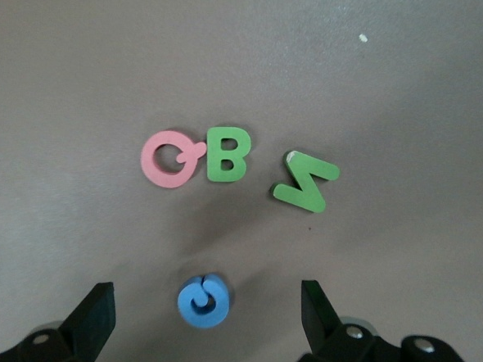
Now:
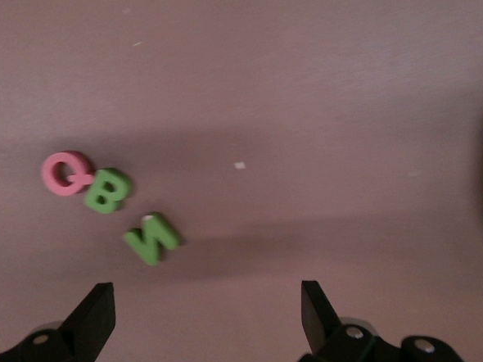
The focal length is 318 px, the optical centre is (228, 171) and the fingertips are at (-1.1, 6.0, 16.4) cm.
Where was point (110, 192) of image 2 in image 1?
[234, 149]
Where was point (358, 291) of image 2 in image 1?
out of view
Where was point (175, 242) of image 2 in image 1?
[337, 166]
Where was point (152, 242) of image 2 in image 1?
[310, 180]
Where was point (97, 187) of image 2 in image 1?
[215, 152]
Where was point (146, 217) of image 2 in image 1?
[288, 156]
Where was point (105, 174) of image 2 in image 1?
[216, 131]
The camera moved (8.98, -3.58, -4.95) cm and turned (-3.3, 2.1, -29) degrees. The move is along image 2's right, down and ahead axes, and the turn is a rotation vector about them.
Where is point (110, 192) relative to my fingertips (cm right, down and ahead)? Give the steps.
In image 1: (234, 149)
Lens distortion: small
Corrected for the turn = (234, 149) rotated by (3.3, -2.1, 29) degrees = (237, 134)
Shift in x = 237 - 110 = 127 px
Pixels from centre = 237 - 228 = 9 px
Depth = (focal length × move right - pixels from centre × move ahead) / shift = (318 × 8.98 - 9 × (-4.95)) / 127 = (2855.64 - (-44.55)) / 127 = 2900.19 / 127 = 22.8 cm
Right of the camera = (x - centre x) × depth / focal length = (110 - 228) × 22.8 / 318 = -8.5 cm
Down from the camera = (y - centre y) × depth / focal length = (192 - 171) × 22.8 / 318 = 1.5 cm
From the fingertips = (right, down, depth) - fingertips = (-8.5, 1.5, 22.8) - (-1.1, 6.0, 16.4) = (-7.4, -4.5, 6.4) cm
Between the fingers? no
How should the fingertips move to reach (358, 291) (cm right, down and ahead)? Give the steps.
In image 1: out of view, so can't triangulate
Depth ≈ 23.3 cm
Right of the camera = (x - centre x) × depth / focal length = (358 - 228) × 23.3 / 318 = 9.5 cm
Down from the camera = (y - centre y) × depth / focal length = (291 - 171) × 23.3 / 318 = 8.8 cm
From the fingertips = (right, down, depth) - fingertips = (9.5, 8.8, 23.3) - (-1.1, 6.0, 16.4) = (10.6, 2.8, 6.9) cm
Between the fingers? no
